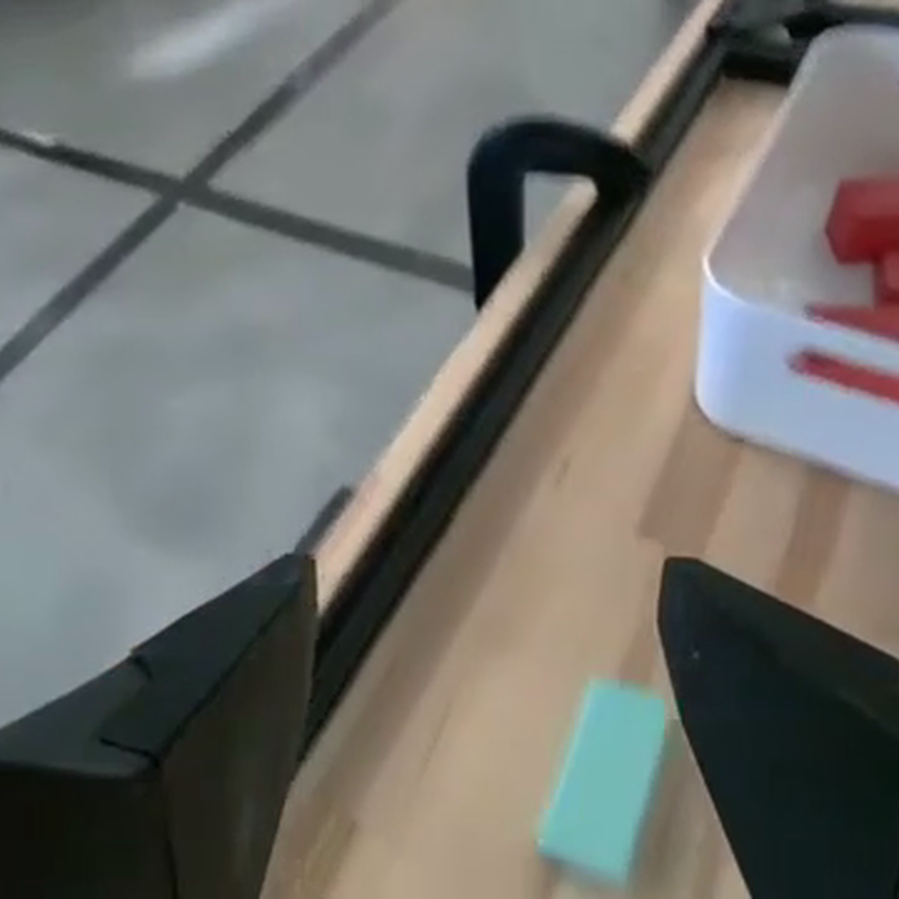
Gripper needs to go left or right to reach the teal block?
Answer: right
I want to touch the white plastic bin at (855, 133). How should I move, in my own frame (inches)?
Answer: To get to the white plastic bin: 7.8 inches right, 2.8 inches up and 13.0 inches forward.
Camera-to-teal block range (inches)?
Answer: Somewhere near 10.1 inches.
